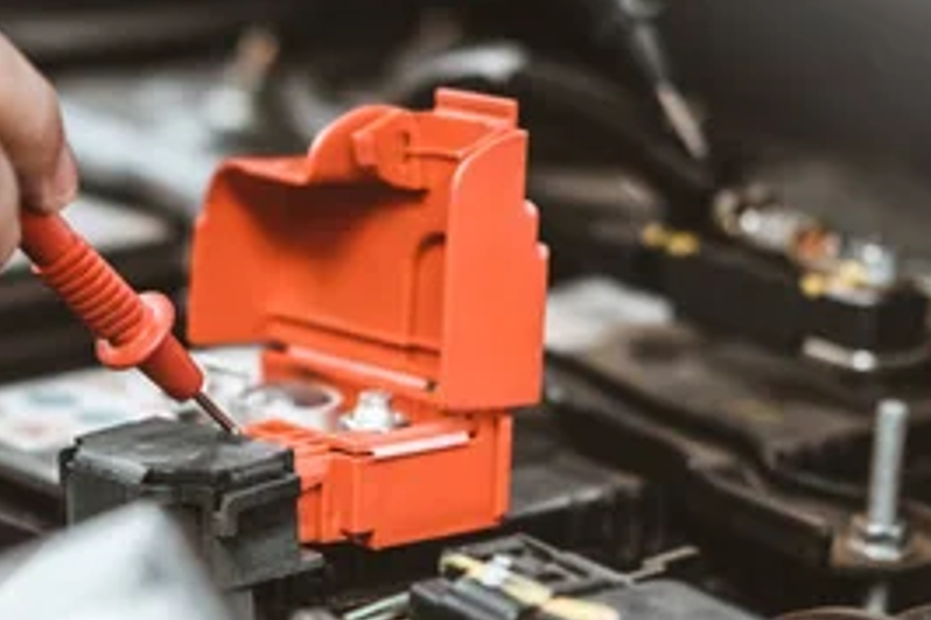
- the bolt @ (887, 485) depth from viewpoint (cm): 70.2
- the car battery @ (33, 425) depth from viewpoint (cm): 69.9
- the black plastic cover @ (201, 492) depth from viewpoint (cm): 60.5
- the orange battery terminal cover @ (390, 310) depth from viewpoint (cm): 66.6
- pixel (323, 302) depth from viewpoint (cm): 68.1
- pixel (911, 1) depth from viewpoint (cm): 87.6
